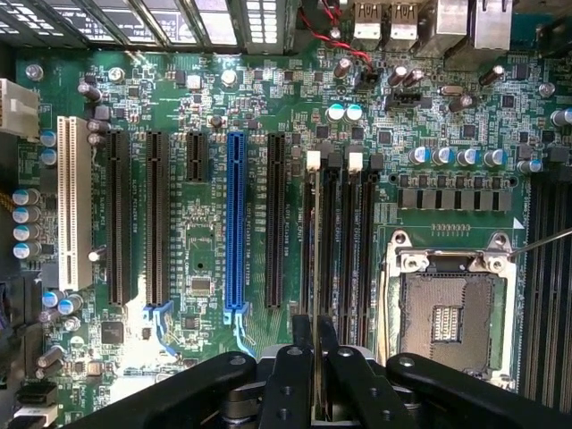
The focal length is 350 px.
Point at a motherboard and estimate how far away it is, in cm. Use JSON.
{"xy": [225, 196], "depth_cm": 18.7}
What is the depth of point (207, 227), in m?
0.188
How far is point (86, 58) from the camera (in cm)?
18.0
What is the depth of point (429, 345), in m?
0.192
